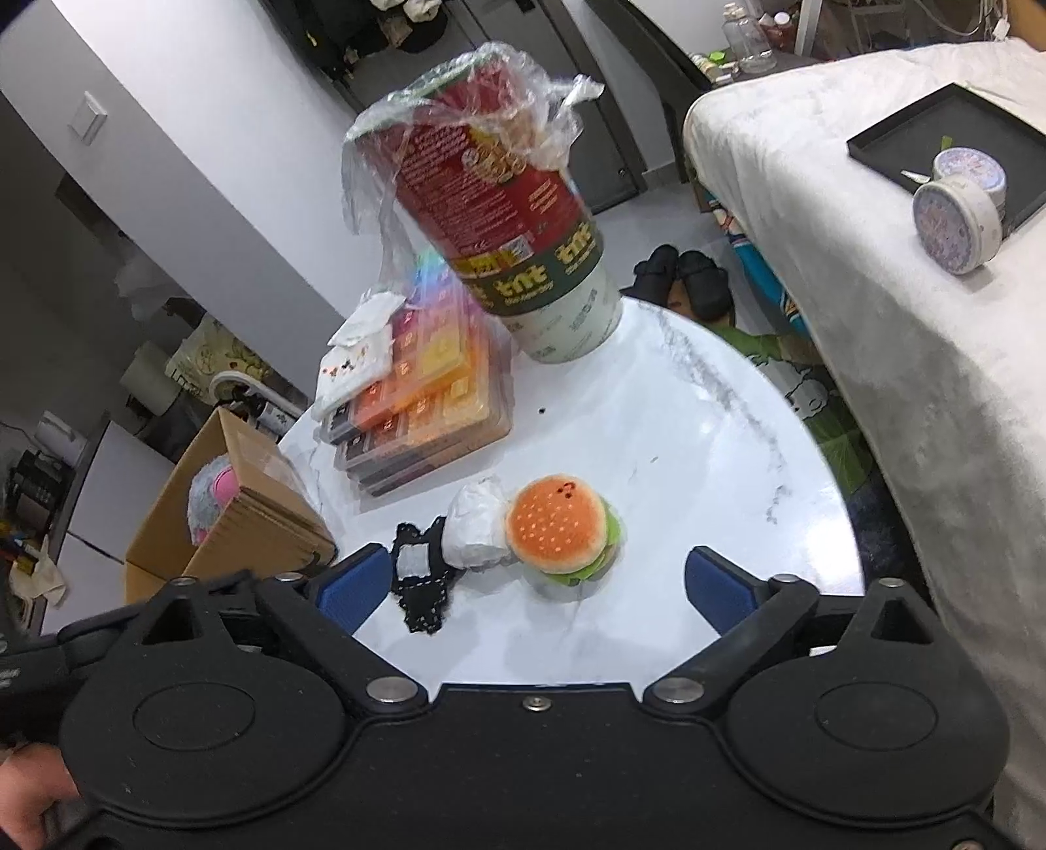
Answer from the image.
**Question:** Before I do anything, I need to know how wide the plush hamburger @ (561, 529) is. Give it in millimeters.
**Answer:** about 58 mm

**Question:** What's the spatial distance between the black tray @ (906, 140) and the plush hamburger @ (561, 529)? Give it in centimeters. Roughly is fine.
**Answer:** about 96 cm

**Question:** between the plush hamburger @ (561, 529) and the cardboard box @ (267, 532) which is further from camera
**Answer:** the cardboard box

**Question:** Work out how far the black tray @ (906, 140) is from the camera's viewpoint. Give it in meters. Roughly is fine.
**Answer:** about 0.58 m

